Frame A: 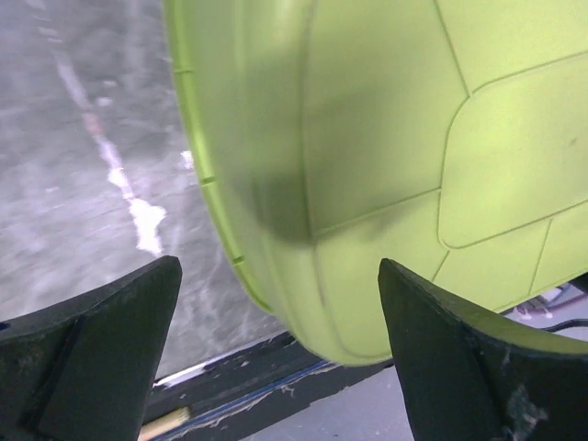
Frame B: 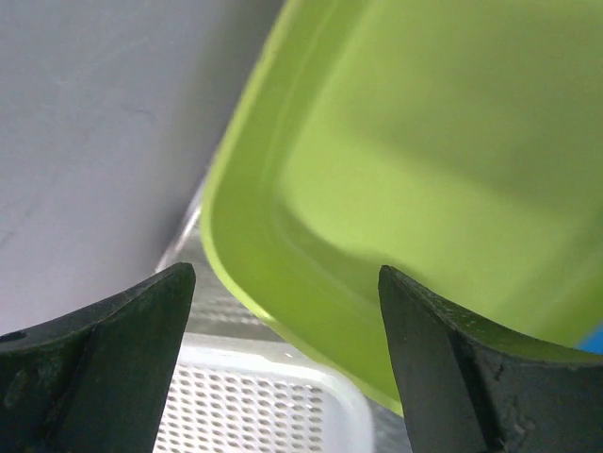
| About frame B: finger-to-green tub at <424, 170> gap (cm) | 18 |
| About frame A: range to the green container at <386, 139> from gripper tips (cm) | 6 |
